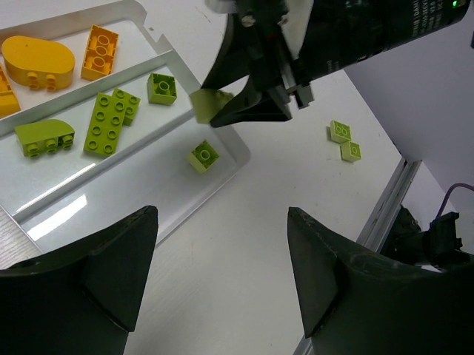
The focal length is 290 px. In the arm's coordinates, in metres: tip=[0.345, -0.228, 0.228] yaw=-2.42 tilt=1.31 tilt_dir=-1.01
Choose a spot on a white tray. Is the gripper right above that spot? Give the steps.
White tray: at (63, 195)
Going straight down, the gripper lands at: (127, 256)
Gap right in the image ≈ -0.074 m
Gap up in the image ≈ 0.056 m
Image right, in the arm's axes = (cos(yaw), sin(yaw)) = (cos(-2.42), sin(-2.42)) = (-0.751, -0.661)
Image up, in the arm's axes = (-sin(yaw), cos(yaw)) = (0.661, -0.751)
Move = gap right * image right + gap up * image up = -0.074 * (-0.751, -0.661) + 0.056 * (0.661, -0.751) = (0.093, 0.007) m
Target = tip + move = (0.345, -0.228) + (0.093, 0.007) = (0.438, -0.221) m
Length of the move = sqrt(0.093^2 + 0.007^2) = 0.093 m
Lined up (within 0.02 m)? 0.093 >= 0.02, so no
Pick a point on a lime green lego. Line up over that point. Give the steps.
Lime green lego: at (47, 136)
Going straight down, the gripper lands at: (127, 256)
Gap right in the image ≈ -0.099 m
Gap up in the image ≈ 0.103 m
Image right, in the arm's axes = (cos(yaw), sin(yaw)) = (cos(-2.42), sin(-2.42)) = (-0.751, -0.661)
Image up, in the arm's axes = (-sin(yaw), cos(yaw)) = (0.661, -0.751)
Move = gap right * image right + gap up * image up = -0.099 * (-0.751, -0.661) + 0.103 * (0.661, -0.751) = (0.142, -0.012) m
Target = tip + move = (0.345, -0.228) + (0.142, -0.012) = (0.487, -0.240) m
Length of the move = sqrt(0.142^2 + (-0.012)^2) = 0.143 m
Already lined up (within 0.02 m)? 0.143 >= 0.02, so no
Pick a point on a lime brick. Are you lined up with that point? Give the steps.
Lime brick: at (107, 117)
Going straight down, the gripper lands at: (127, 256)
Gap right in the image ≈ -0.049 m
Gap up in the image ≈ 0.139 m
Image right, in the arm's axes = (cos(yaw), sin(yaw)) = (cos(-2.42), sin(-2.42)) = (-0.751, -0.661)
Image up, in the arm's axes = (-sin(yaw), cos(yaw)) = (0.661, -0.751)
Move = gap right * image right + gap up * image up = -0.049 * (-0.751, -0.661) + 0.139 * (0.661, -0.751) = (0.129, -0.072) m
Target = tip + move = (0.345, -0.228) + (0.129, -0.072) = (0.474, -0.300) m
Length of the move = sqrt(0.129^2 + (-0.072)^2) = 0.148 m
Lined up (within 0.02 m)? 0.148 >= 0.02, so no
